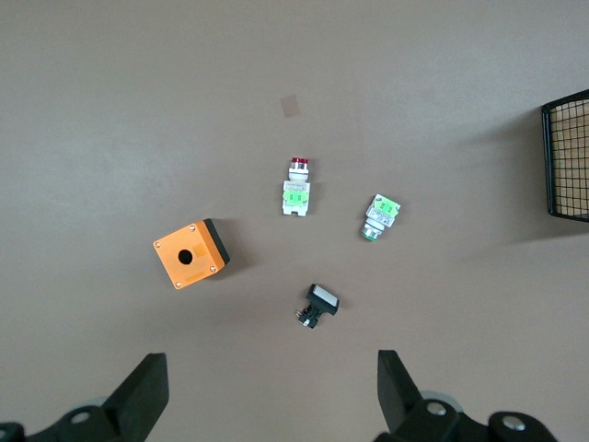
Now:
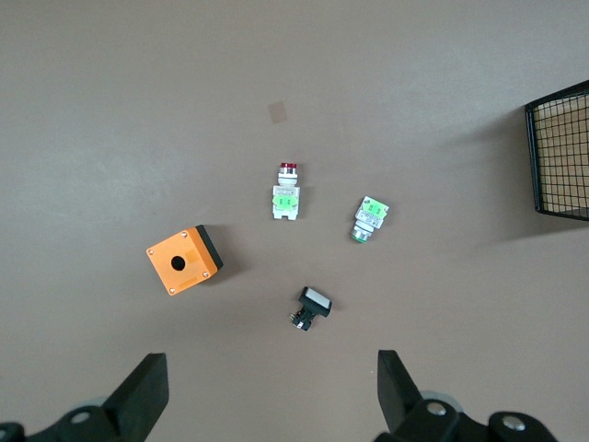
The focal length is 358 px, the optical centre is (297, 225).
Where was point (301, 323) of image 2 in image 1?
[307, 321]
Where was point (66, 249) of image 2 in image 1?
[70, 239]
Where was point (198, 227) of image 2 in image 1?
[206, 221]
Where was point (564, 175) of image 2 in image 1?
[581, 178]
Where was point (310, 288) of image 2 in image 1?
[318, 285]
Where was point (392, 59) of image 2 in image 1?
[408, 55]
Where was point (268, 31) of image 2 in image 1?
[283, 23]
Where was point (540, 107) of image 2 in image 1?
[558, 108]
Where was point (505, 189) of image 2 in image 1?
[518, 190]
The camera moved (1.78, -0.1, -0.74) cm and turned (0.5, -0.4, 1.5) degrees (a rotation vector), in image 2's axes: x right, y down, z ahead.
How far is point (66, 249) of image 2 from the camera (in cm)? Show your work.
In image 1: (70, 239)
Lens distortion: small
Corrected for the turn = (70, 239) rotated by (-0.5, 0.4, -1.5) degrees = (74, 248)
Disparity in x = 74 - 66 = 8 px, too small to triangulate
Depth by eye ≈ 59.1 cm
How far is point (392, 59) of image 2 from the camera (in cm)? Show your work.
In image 1: (408, 55)
Lens distortion: small
Corrected for the turn = (408, 55) rotated by (-0.5, 0.4, -1.5) degrees = (406, 56)
Disparity in x = 406 - 392 = 14 px
Pixels from centre = 406 - 297 = 109 px
Depth = (focal length × move right - pixels from centre × move ahead) / disparity = (358 × 1.78 - 109 × (-0.74)) / 14 = (637.24 - (-80.66)) / 14 = 717.9 / 14 = 51.3 cm
